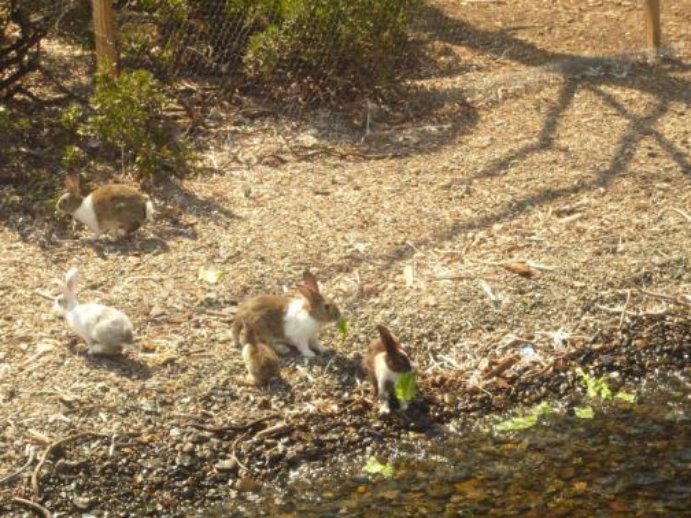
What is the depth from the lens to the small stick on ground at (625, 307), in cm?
800.8
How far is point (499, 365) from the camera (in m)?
7.590
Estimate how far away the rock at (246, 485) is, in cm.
664.8
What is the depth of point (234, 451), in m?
6.793
